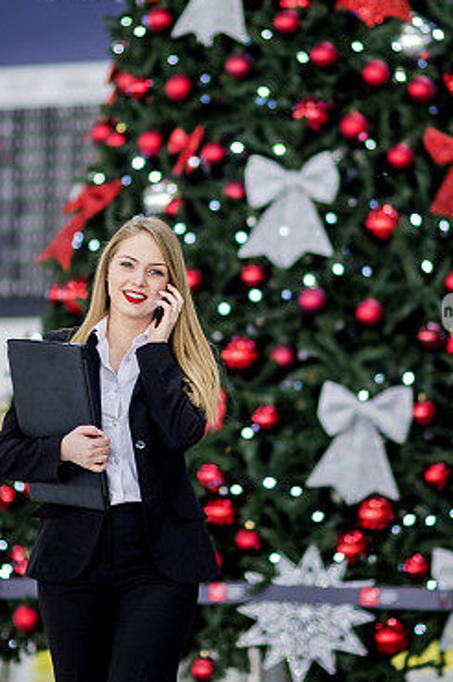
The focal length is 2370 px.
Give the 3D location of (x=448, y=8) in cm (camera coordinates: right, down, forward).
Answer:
(72, -108, 769)

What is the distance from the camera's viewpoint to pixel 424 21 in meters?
7.73

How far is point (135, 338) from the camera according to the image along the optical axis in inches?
198

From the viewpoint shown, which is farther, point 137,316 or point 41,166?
point 41,166

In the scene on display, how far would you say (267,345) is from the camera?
754 cm

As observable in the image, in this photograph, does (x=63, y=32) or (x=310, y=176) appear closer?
(x=310, y=176)

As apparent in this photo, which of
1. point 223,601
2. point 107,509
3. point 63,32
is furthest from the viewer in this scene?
point 63,32

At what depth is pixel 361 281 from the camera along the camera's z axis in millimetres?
7535

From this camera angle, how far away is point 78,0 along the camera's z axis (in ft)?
51.3

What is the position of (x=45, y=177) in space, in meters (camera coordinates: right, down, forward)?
(-1.24, -1.11, 16.18)

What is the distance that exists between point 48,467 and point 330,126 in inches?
120

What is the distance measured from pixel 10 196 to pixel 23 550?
28.4 feet

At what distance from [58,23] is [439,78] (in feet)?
26.8

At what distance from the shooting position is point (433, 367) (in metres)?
7.49

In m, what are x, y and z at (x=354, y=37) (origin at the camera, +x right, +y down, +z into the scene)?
(0.42, -0.99, 7.73)

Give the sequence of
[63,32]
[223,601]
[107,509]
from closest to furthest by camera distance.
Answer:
[107,509] → [223,601] → [63,32]

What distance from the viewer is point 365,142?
7638 mm

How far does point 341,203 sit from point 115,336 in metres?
2.65

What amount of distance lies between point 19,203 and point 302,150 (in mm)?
8805

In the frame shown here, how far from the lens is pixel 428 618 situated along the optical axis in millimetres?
7414

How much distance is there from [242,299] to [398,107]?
31.4 inches

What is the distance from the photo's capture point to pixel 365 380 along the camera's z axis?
7406mm

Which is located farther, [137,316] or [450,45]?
[450,45]
